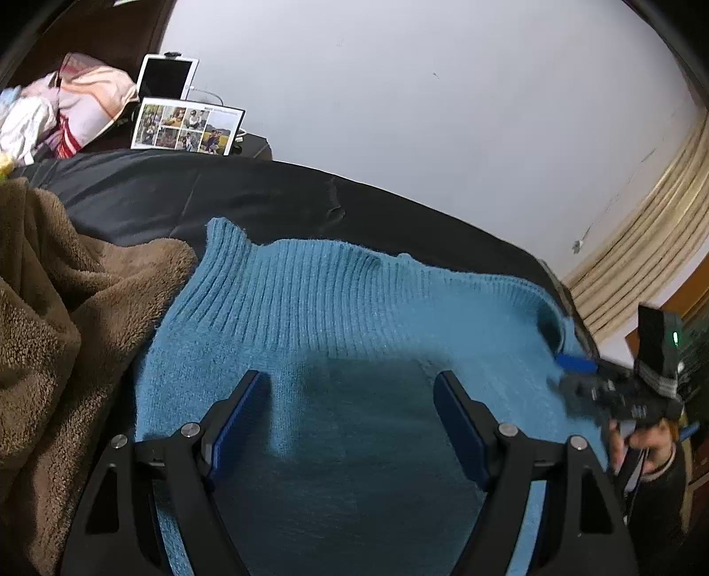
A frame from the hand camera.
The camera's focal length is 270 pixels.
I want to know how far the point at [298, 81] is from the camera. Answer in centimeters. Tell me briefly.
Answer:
The distance from the camera to the point at [298, 81] is 58.3cm.
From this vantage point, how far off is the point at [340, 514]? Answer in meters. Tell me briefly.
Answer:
Along the camera's viewing axis, the point at [340, 514] is 0.091m out.
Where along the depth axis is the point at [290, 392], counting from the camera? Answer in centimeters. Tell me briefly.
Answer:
In camera coordinates, the point at [290, 392] has a depth of 11.9cm.
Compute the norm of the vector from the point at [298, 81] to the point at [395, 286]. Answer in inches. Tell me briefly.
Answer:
The direct distance between the point at [298, 81] and the point at [395, 286] works out to 29.9in.
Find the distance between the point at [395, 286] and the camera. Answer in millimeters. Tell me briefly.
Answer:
The distance between the lens and the point at [395, 286] is 196mm.
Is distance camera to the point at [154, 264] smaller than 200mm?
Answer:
Yes
